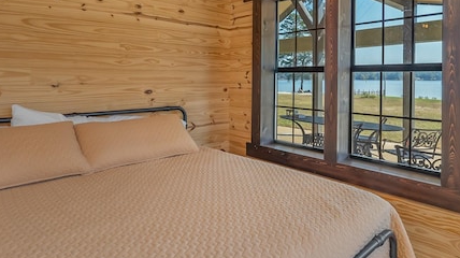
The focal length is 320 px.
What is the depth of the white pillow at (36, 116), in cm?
208.2
